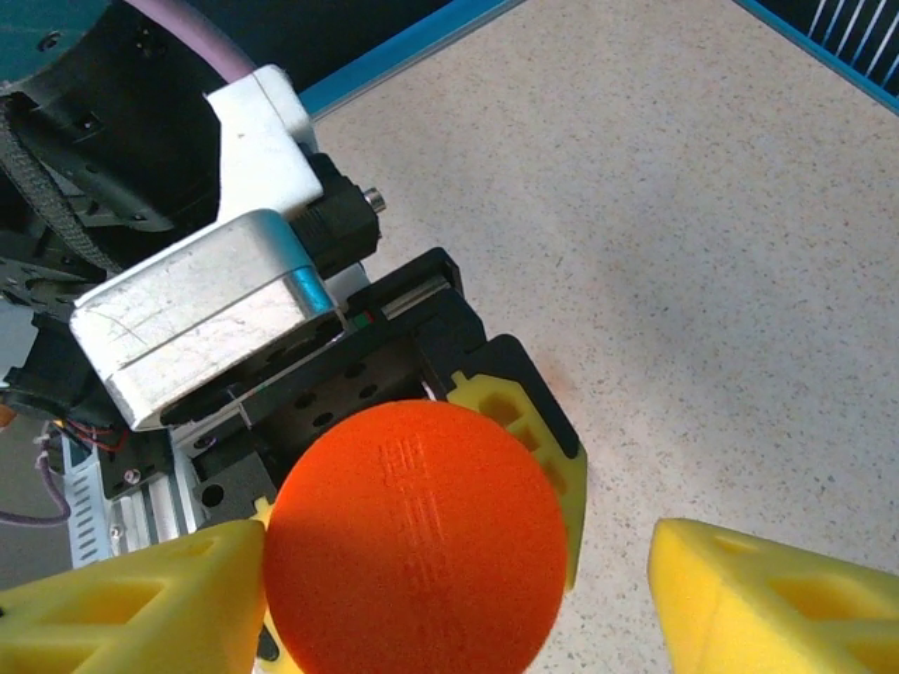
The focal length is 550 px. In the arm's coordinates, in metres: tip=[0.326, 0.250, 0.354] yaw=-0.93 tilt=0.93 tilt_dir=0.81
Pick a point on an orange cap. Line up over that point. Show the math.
Orange cap: at (416, 542)
Going straight down, the gripper lands at: (459, 546)
Gap right in the picture ~ -0.005 m
Gap up in the picture ~ 0.000 m
Picture right, in the arm's axes = (cos(yaw), sin(yaw)) = (cos(-0.93), sin(-0.93)) = (0.598, -0.802)
Picture up, in the arm's axes = (-sin(yaw), cos(yaw)) = (0.802, 0.598)
Move = gap right * picture right + gap up * picture up = -0.005 * (0.598, -0.802) + 0.000 * (0.802, 0.598) = (-0.003, 0.004) m
New position = tip + move = (0.326, 0.250) + (-0.003, 0.004) = (0.323, 0.254) m
Length of the move = sqrt((-0.003)**2 + 0.004**2) = 0.005 m
Lined up before the move (within 0.02 m)? 0.005 < 0.02, so yes
